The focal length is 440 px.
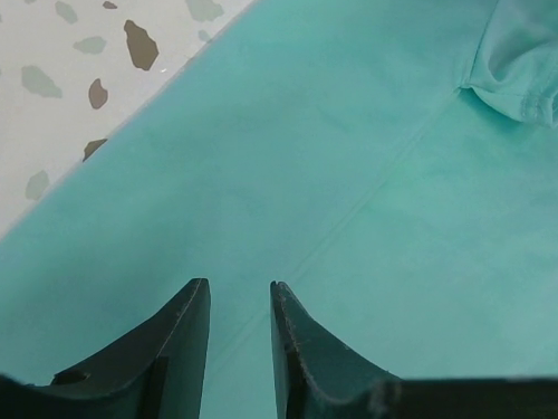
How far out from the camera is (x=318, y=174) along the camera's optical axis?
242 millimetres

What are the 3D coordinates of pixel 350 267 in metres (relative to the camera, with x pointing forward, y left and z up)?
(0.247, -0.040, -0.033)

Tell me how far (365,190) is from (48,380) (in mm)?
189

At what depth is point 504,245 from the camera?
28.4cm

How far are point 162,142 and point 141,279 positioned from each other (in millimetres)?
68

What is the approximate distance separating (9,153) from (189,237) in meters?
0.090

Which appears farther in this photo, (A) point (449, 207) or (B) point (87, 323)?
(A) point (449, 207)

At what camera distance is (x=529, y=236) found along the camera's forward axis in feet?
0.956

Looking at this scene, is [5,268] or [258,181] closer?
[5,268]

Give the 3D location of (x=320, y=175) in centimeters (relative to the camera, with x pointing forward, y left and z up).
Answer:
(24.3, -2.3, 1.8)

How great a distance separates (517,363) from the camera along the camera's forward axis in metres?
0.286

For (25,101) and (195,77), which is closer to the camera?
(25,101)

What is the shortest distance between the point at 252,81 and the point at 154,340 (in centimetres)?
17.0

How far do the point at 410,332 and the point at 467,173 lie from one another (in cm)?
10.4

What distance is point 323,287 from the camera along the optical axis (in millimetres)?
241

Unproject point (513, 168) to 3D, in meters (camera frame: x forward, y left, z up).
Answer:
(0.288, -0.153, 0.027)

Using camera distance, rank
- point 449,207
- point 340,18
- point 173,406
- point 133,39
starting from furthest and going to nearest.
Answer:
point 449,207
point 340,18
point 133,39
point 173,406

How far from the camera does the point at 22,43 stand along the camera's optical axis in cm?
19.5

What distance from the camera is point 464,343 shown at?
0.893 feet

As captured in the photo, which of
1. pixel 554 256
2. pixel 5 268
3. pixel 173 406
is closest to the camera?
pixel 173 406

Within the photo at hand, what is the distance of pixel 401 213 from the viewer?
0.849ft

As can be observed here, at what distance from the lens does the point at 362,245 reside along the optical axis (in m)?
0.250

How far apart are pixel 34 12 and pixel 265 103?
0.117 metres
